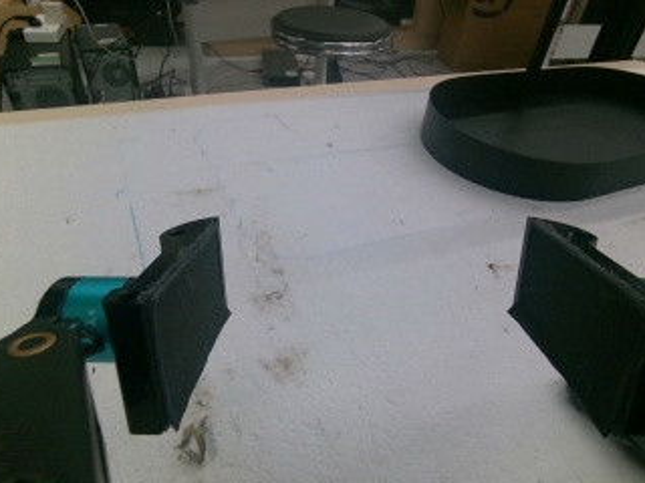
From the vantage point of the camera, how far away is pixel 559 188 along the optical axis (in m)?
0.28

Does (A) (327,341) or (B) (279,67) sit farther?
(B) (279,67)

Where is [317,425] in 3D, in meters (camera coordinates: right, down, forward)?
(-0.002, 0.068, 0.161)

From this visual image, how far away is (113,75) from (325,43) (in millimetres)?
801

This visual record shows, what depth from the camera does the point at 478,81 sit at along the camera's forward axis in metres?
0.39

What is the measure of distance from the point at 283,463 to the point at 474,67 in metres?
2.66

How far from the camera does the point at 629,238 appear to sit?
10.47 inches

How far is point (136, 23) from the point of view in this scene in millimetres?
2322

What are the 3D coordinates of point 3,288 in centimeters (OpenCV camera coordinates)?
(-14.7, 2.2, 20.3)

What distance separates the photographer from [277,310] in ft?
0.67

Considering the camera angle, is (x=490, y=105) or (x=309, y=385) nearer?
(x=309, y=385)

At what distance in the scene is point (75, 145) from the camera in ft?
1.01

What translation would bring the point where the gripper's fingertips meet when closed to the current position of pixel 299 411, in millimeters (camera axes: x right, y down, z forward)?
(-21, 57, 52)

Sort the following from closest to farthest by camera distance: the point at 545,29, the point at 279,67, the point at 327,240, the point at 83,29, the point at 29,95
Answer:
the point at 327,240
the point at 545,29
the point at 29,95
the point at 83,29
the point at 279,67

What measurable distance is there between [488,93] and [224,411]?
14.38 inches

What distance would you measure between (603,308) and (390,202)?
204 millimetres

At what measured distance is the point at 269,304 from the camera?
0.20 m

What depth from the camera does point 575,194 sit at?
0.29 meters

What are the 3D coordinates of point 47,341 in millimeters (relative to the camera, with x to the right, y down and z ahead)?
(-40, 14, 64)

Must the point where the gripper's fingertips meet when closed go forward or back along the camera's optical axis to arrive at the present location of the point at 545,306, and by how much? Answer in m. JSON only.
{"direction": "back", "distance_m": 0.017}

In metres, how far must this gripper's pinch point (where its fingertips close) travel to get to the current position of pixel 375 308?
0.10

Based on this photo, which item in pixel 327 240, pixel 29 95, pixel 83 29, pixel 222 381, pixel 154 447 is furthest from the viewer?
pixel 83 29

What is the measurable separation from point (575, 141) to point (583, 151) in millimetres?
17

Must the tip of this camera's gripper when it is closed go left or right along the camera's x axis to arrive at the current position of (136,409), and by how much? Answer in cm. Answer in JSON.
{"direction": "left", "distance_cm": 4.4}

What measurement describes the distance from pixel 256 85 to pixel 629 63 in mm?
1763

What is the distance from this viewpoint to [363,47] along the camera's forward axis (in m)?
1.07

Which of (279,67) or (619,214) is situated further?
(279,67)
